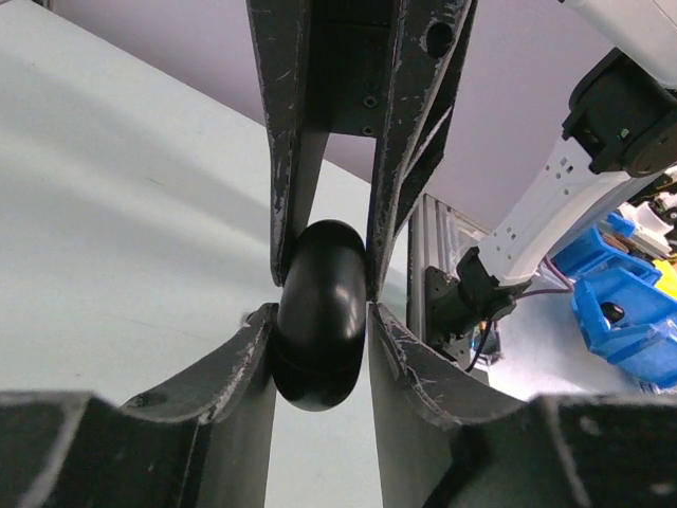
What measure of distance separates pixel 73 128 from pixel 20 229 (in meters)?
0.180

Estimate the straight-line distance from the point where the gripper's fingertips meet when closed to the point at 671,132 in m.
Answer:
0.372

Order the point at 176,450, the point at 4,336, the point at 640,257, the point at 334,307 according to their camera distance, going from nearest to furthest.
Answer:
the point at 176,450, the point at 334,307, the point at 4,336, the point at 640,257

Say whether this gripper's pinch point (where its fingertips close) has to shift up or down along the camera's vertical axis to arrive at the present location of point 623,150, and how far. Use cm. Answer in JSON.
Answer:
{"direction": "up", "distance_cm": 10.8}

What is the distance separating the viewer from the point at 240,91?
80.4 centimetres

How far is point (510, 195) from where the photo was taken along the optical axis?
897 millimetres

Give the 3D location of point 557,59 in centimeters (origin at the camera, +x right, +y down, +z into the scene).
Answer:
(34.5, -30.5, 71.6)

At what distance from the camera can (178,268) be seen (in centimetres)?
51.7

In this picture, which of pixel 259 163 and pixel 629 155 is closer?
pixel 629 155

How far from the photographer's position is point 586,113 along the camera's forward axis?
1.372 feet

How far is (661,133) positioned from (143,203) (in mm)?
533

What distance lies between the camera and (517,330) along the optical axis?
78.1 centimetres

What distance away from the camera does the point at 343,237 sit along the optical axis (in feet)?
0.498

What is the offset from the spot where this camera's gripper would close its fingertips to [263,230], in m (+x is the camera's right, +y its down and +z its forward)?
(-0.099, -0.052, 0.478)

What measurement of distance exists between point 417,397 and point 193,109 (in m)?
0.730

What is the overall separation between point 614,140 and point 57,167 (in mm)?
580

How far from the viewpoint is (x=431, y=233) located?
83.2cm

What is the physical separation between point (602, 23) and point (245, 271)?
42.8 centimetres

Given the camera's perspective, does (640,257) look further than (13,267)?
Yes

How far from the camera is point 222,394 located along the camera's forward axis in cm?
7.9

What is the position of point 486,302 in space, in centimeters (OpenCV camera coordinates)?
(19.1, 6.2, 59.3)

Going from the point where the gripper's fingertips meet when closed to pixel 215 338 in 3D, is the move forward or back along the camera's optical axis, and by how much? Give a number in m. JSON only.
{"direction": "forward", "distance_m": 0.337}

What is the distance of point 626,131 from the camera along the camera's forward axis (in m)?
0.391

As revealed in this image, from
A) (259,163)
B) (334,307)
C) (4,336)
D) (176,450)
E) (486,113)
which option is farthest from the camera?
(486,113)

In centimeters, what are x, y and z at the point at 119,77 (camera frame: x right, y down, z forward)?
(-33.0, -26.5, 67.5)

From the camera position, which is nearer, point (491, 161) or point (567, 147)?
point (567, 147)

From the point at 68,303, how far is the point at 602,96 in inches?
20.78
